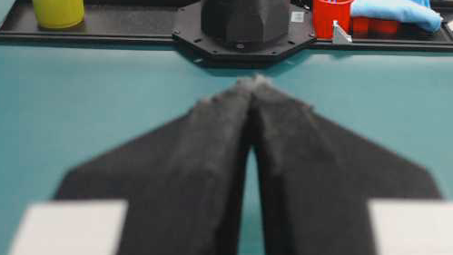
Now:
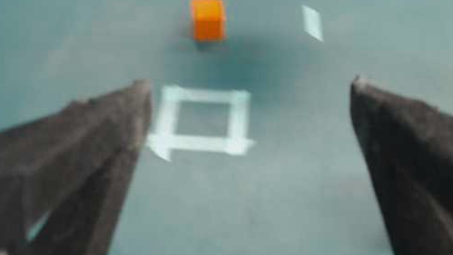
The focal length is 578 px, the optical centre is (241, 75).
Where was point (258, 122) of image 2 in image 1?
out of view
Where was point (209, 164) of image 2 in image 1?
out of view
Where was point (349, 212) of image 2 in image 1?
out of view
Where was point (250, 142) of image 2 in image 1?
out of view
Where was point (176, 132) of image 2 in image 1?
out of view
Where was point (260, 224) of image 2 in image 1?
out of view
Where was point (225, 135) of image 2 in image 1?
out of view
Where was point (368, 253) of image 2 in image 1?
out of view
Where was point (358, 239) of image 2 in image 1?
out of view
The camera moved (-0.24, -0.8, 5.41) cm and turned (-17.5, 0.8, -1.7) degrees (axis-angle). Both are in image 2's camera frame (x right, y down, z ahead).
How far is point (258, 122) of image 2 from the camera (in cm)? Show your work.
Same point in image 1: out of view, so can't triangulate
Estimated depth ≈ 43.2 cm
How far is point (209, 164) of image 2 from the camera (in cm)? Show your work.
Same point in image 1: out of view, so can't triangulate
Estimated depth ≈ 40.5 cm
